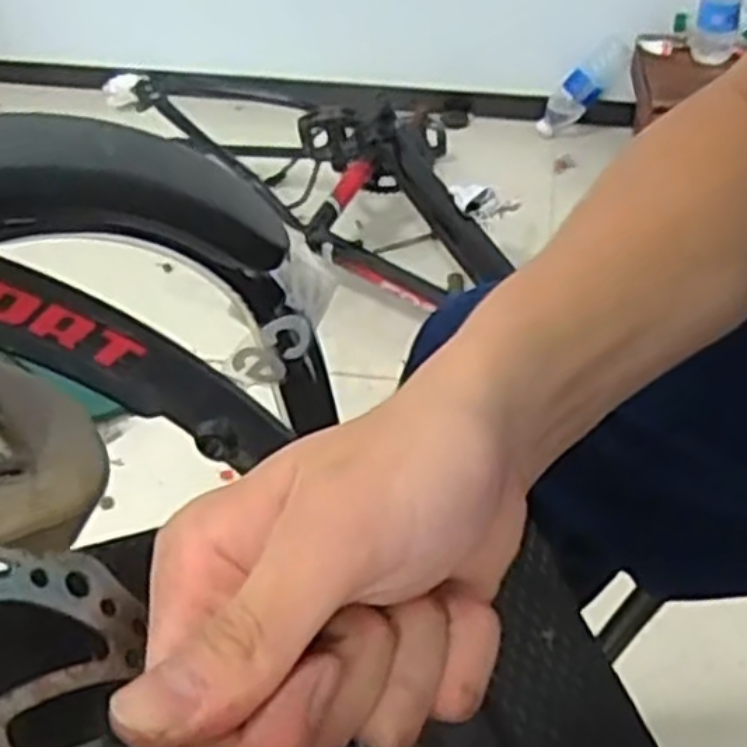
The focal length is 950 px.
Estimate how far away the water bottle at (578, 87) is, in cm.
174.2
